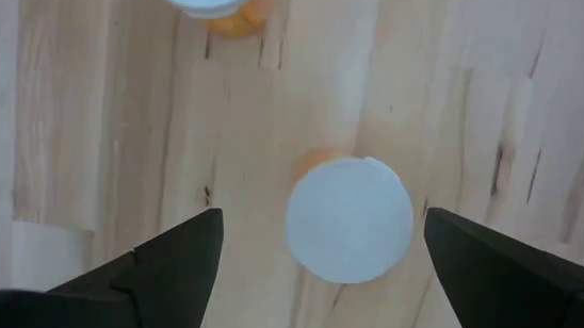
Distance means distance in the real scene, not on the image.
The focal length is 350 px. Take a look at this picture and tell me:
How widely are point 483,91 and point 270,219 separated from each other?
13.1 cm

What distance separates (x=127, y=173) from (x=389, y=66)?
0.147m

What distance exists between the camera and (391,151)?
0.182 m

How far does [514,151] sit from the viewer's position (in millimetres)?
184

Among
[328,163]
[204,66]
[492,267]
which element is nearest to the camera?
[492,267]

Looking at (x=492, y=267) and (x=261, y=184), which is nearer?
(x=492, y=267)

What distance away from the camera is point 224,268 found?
0.624ft

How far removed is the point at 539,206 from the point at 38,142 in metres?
0.270

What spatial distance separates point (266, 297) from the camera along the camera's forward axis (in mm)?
194

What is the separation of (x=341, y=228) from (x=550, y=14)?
0.524 ft

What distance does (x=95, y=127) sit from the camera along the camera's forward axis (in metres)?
0.177

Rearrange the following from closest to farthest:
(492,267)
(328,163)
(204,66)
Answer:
(492,267), (328,163), (204,66)

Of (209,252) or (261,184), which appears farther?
(261,184)

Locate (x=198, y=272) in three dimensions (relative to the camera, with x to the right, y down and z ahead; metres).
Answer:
(-0.023, 0.027, 0.085)

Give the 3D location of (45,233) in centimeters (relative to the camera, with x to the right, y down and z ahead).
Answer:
(-13.3, 3.8, 18.4)

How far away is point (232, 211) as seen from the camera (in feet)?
0.608

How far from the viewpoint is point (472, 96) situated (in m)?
0.179

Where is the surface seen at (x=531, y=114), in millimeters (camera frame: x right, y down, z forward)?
(126, -26, 181)

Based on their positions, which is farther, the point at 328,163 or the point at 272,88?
the point at 272,88

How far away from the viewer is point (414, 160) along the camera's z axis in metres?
0.183

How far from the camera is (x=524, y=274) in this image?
6.6cm

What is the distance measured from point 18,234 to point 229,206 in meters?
0.115
